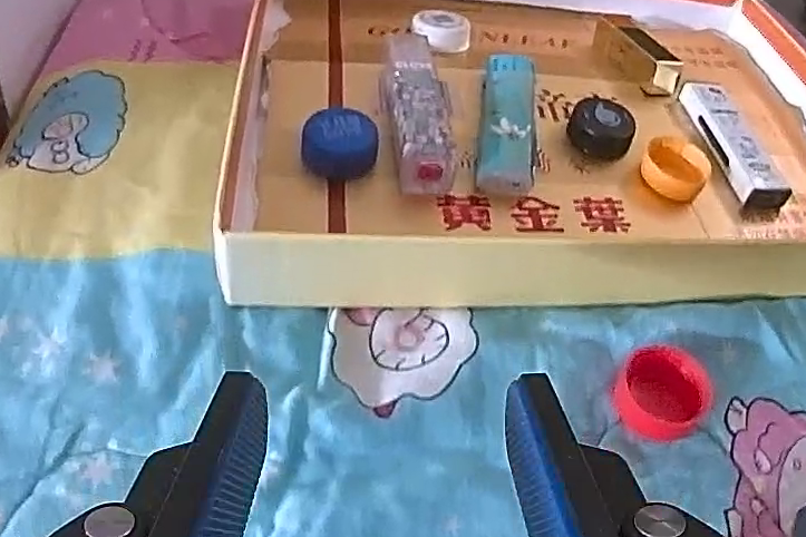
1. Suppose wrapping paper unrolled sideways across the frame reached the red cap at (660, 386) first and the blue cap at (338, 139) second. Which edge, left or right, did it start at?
right
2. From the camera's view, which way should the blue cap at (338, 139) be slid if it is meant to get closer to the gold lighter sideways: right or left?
right
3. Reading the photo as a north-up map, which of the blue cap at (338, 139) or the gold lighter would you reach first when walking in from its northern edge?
the gold lighter
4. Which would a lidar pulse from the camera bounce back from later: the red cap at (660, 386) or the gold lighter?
the gold lighter
